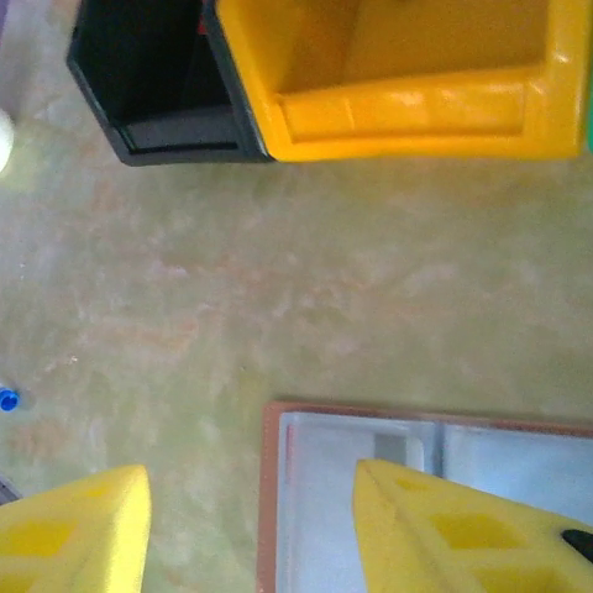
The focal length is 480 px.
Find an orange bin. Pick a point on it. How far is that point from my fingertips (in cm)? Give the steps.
Where the fingertips would meet: pixel (252, 485), depth ~ 9.3 cm
Orange bin: pixel (499, 92), depth ~ 14.5 cm
Ahead = object depth - fingertip depth = 14.5 - 9.3 = 5.2 cm
Right of the fingertips ~ 7.6 cm
Down from the fingertips ~ -9.9 cm
Distance = sqrt(ahead**2 + right**2 + down**2) = sqrt(5.2**2 + 7.6**2 + (-9.9)**2) = 13.5 cm
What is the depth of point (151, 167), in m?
0.329
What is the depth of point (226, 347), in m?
0.261
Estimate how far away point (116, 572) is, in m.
0.073
